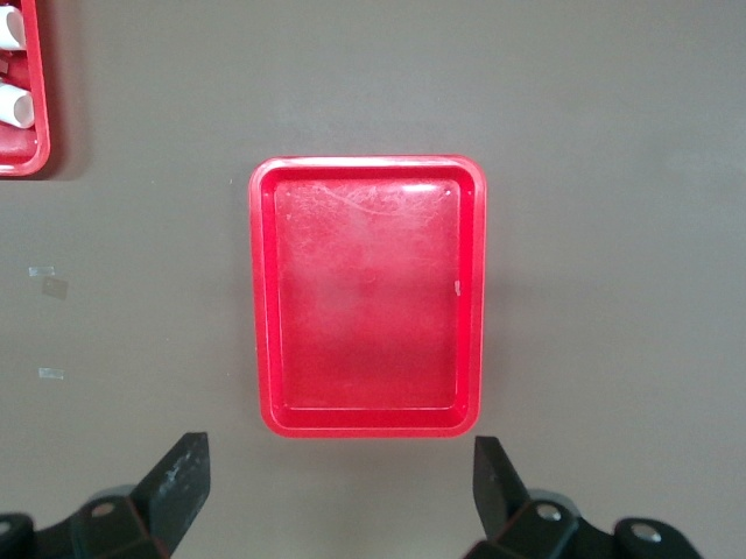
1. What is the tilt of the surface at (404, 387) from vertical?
90°
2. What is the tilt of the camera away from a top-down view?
9°
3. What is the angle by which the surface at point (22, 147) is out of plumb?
83°
